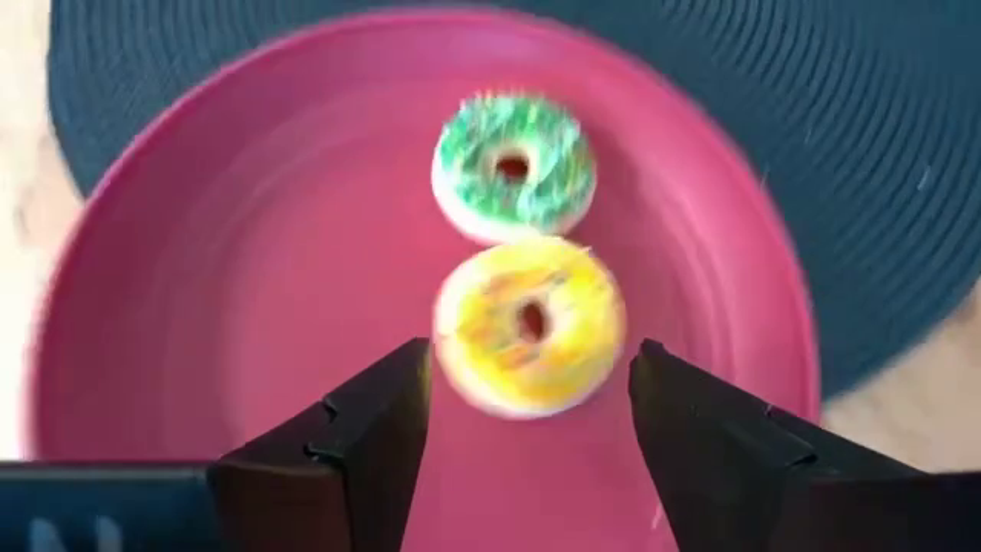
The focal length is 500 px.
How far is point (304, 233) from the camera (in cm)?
14.3
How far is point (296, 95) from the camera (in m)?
0.15
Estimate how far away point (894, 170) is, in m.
0.16
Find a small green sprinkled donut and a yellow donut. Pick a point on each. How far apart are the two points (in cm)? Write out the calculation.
Small green sprinkled donut: pixel (512, 160), depth ≈ 14.0 cm
Yellow donut: pixel (529, 304), depth ≈ 12.6 cm
Gap in the image plane ≈ 4.0 cm
Depth gap = 14.0 - 12.6 = 1.4 cm
Total distance = sqrt(gap in the image plane^2 + depth gap^2) = sqrt(4.0^2 + 1.4^2) = 4.2 cm
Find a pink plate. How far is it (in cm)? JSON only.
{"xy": [267, 247], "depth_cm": 14.1}
